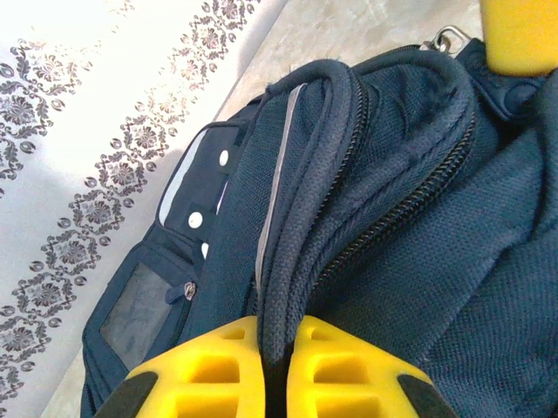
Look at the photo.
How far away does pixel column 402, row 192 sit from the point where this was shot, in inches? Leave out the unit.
3.4
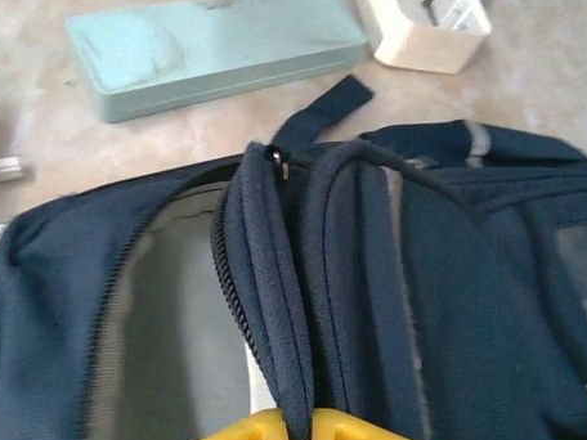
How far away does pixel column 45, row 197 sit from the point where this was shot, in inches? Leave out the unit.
10.6
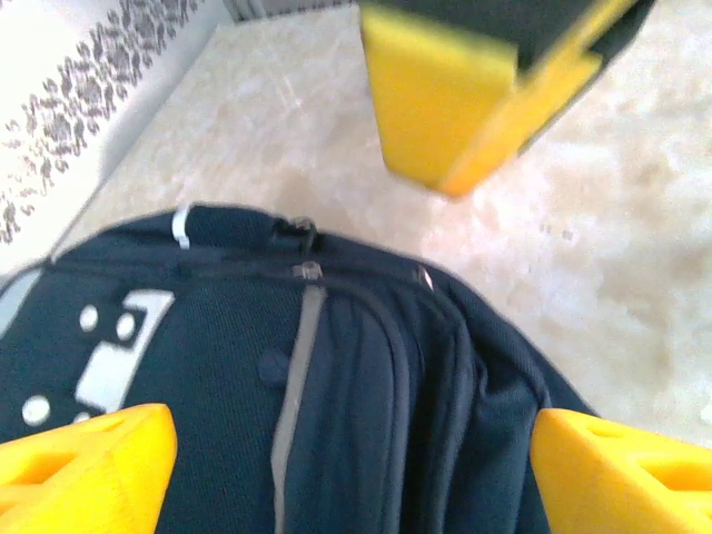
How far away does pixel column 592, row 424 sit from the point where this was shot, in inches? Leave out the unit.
3.2
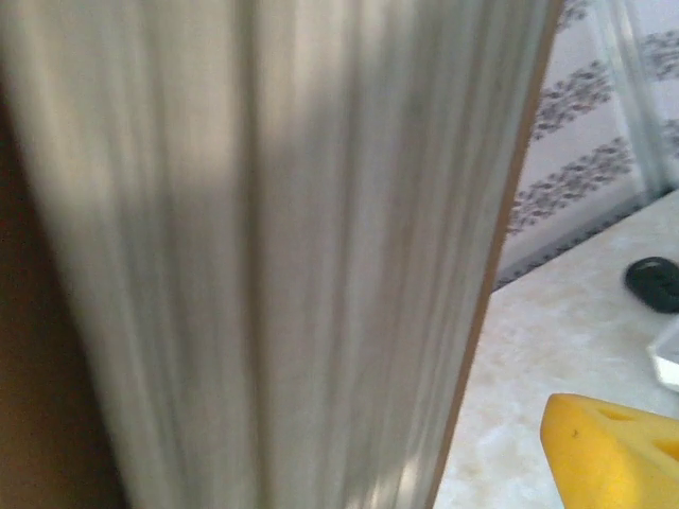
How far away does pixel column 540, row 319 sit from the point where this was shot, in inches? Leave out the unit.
23.0
